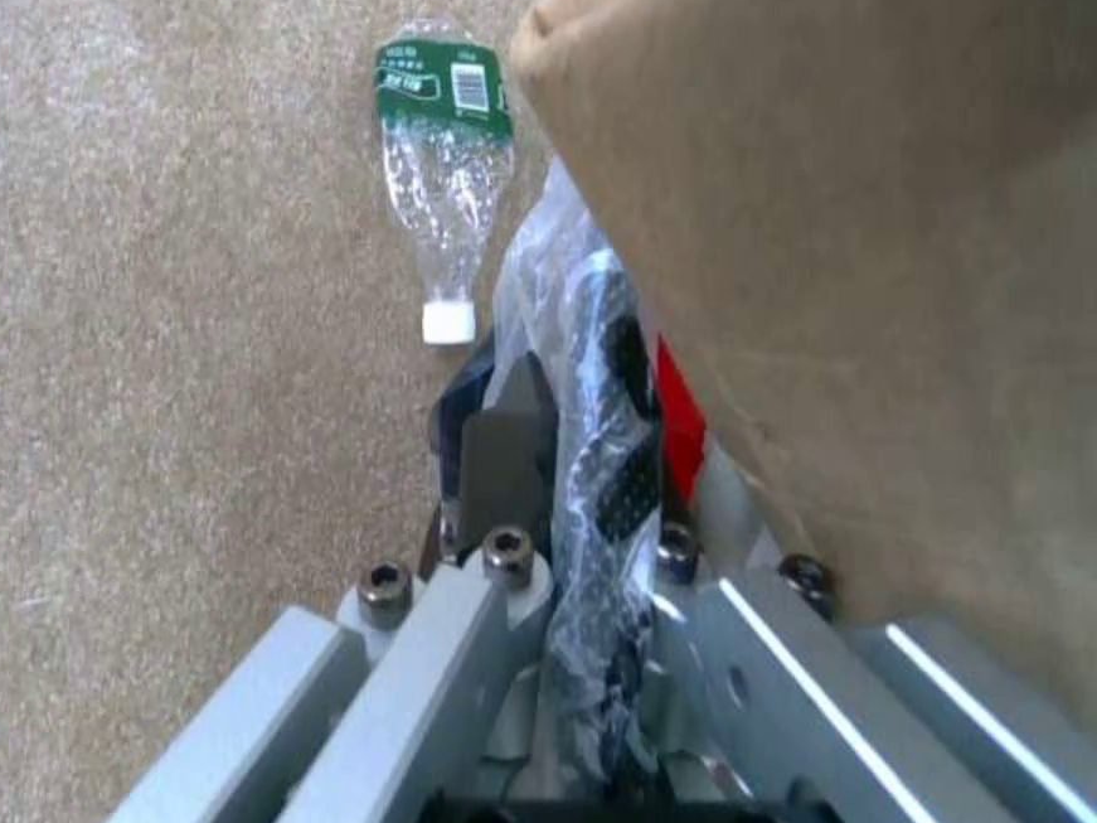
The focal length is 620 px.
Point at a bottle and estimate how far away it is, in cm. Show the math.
Position in the image: (440, 92)
Edge pixels: (388, 187), (511, 174)
Span in the image = √((511 - 388)² + (187 - 174)²) = 124 px
Real span ≈ 7.7 cm
Depth = focal length × real span / span in the image = 620 × 7.7 / 124 = 38.5 cm
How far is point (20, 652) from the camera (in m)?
0.30
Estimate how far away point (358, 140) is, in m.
0.40
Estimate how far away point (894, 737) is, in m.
0.07
